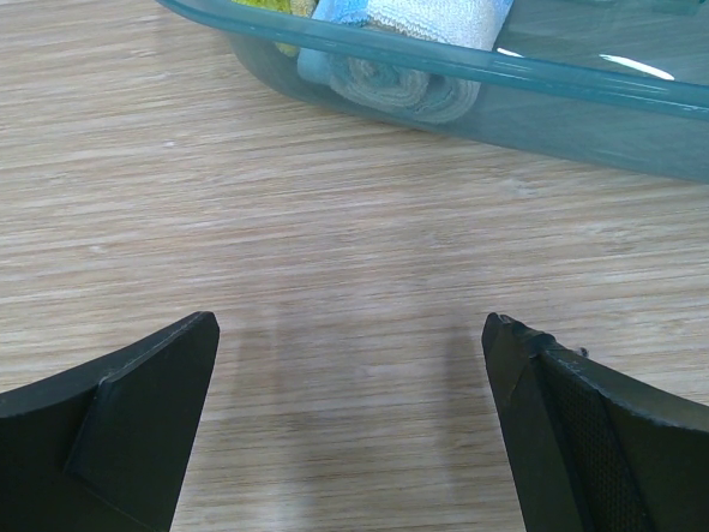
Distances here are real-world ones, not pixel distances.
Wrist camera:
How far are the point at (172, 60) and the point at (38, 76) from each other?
7.0 cm
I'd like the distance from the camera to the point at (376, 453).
16.2 cm
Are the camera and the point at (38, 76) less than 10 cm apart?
nope
